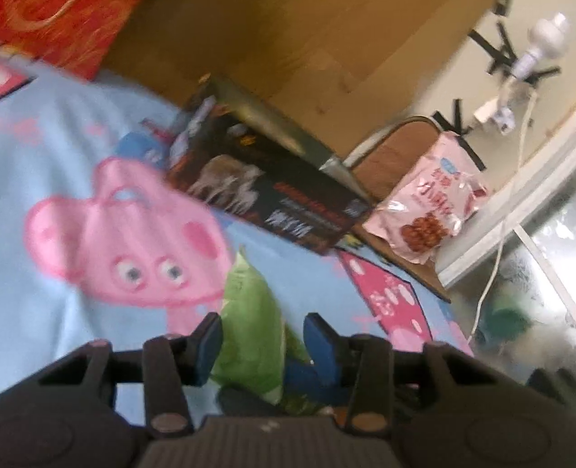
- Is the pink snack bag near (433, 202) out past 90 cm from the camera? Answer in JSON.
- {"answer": false}
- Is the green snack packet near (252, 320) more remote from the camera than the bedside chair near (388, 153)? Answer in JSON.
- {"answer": false}
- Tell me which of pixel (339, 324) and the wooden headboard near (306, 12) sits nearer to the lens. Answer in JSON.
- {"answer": "pixel (339, 324)"}
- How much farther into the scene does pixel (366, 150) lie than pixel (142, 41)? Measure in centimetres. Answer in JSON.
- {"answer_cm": 20.6}
